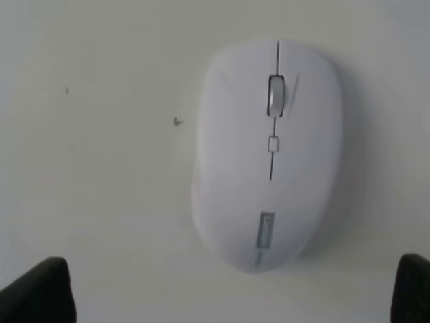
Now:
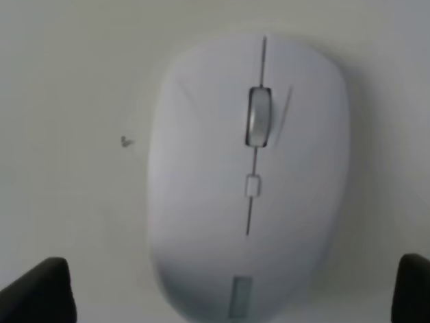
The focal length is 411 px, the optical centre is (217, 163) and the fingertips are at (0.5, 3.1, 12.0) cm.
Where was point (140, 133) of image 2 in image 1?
[188, 115]
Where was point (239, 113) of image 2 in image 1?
[262, 94]
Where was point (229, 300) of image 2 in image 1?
[257, 231]
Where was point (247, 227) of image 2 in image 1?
[270, 173]
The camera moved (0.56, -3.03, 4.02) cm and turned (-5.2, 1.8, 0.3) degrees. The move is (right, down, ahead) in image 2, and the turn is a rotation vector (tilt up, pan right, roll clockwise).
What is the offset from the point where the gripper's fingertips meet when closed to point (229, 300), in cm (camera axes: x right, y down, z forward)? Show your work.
Match in image 1: (257, 231)
Lens distortion: small
Corrected for the turn = (257, 231) rotated by (5.2, -1.8, -0.3) degrees = (244, 193)
Disparity in y = 193 − 300 = -107 px
Pixels from centre = 193 − 163 = 30 px
Depth = (focal length × move down − pixels from centre × move ahead) ÷ disparity = (411 × (-3.03) − 30 × 4.02) ÷ (-107) = (-1245.33 − 120.6) ÷ (-107) = -1365.93 ÷ (-107) = 12.8 cm
Right of the camera = (x − centre x) × depth ÷ focal length = (229 − 217) × 12.8 ÷ 411 = 0.4 cm
Down from the camera = (y − centre y) × depth ÷ focal length = (300 − 163) × 12.8 ÷ 411 = 4.3 cm
Offset = (right, down, depth) − fingertips = (0.4, 4.3, 12.8) − (0.5, 3.1, 12.0) = (-0.1, 1.2, 0.8) cm
Would the fingertips close on that exact spot? maybe
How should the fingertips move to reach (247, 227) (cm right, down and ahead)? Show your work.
Match in image 1: (270, 173)
Lens distortion: small
Corrected for the turn = (270, 173) rotated by (5.2, -1.8, -0.3) degrees = (257, 135)
Disparity in y = 135 − 227 = -92 px
Pixels from centre = 135 − 163 = -28 px
Depth = (focal length × move down − pixels from centre × move ahead) ÷ disparity = (411 × (-3.03) − (-28) × 4.02) ÷ (-92) = (-1245.33 − (-112.56)) ÷ (-92) = -1132.77 ÷ (-92) = 12.3 cm
Right of the camera = (x − centre x) × depth ÷ focal length = (247 − 217) × 12.3 ÷ 411 = 0.9 cm
Down from the camera = (y − centre y) × depth ÷ focal length = (227 − 163) × 12.3 ÷ 411 = 1.9 cm
Offset = (right, down, depth) − fingertips = (0.9, 1.9, 12.3) − (0.5, 3.1, 12.0) = (0.4, -1.2, 0.3) cm
Would the fingertips close on that exact spot? maybe
